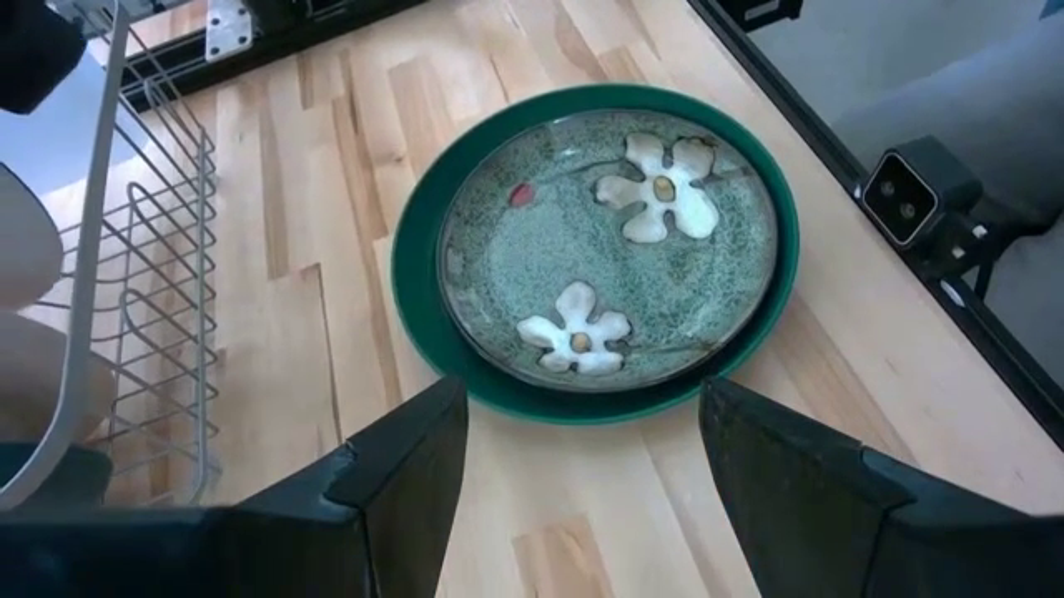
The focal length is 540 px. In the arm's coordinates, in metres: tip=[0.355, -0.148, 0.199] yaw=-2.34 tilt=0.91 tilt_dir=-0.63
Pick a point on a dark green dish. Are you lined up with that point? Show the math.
Dark green dish: pixel (511, 396)
Going straight down, the gripper lands at: (624, 542)
Offset right in the picture ~ -0.056 m
Offset up in the picture ~ 0.072 m
Picture right, in the arm's axes = (cos(yaw), sin(yaw)) = (cos(-2.34), sin(-2.34)) = (-0.696, -0.718)
Picture up, in the arm's axes = (-sin(yaw), cos(yaw)) = (0.718, -0.696)
Move = offset right * picture right + offset up * picture up = -0.056 * (-0.696, -0.718) + 0.072 * (0.718, -0.696) = (0.091, -0.010) m
Target = tip + move = (0.355, -0.148) + (0.091, -0.010) = (0.446, -0.158) m
Distance to move = sqrt(0.091**2 + (-0.010)**2) = 0.092 m
Lined up (within 0.02 m)? 0.092 >= 0.02, so no
